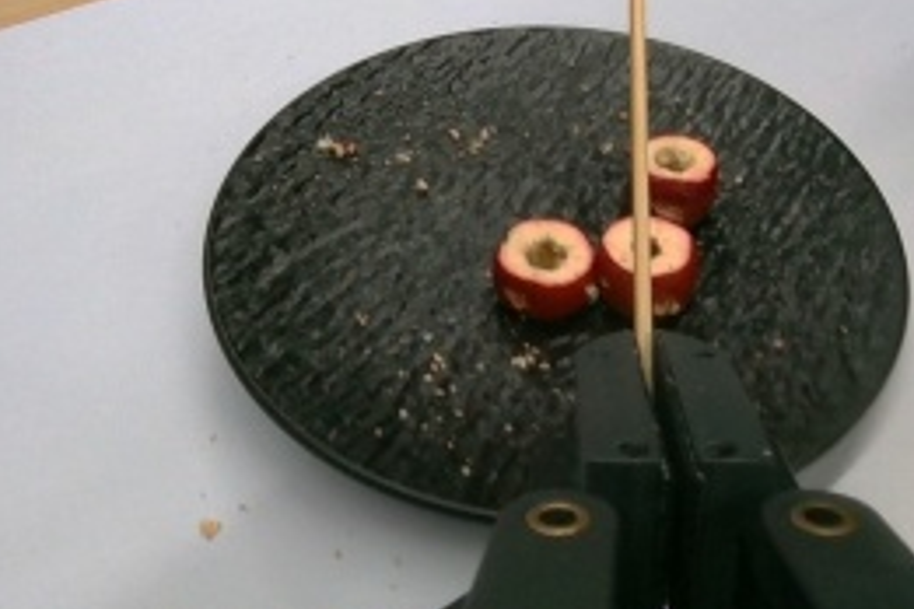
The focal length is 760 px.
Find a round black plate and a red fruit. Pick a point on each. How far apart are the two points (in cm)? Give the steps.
Round black plate: at (414, 383), depth ≈ 20.2 cm
Red fruit: at (544, 257), depth ≈ 22.3 cm
Gap across the image ≈ 4.9 cm
Depth gap = 22.3 - 20.2 = 2.1 cm
Distance = sqrt(gap across the image^2 + depth gap^2) = sqrt(4.9^2 + 2.1^2) = 5.3 cm
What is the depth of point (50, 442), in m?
0.199
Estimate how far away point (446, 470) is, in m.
0.179
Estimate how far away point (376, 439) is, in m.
0.184
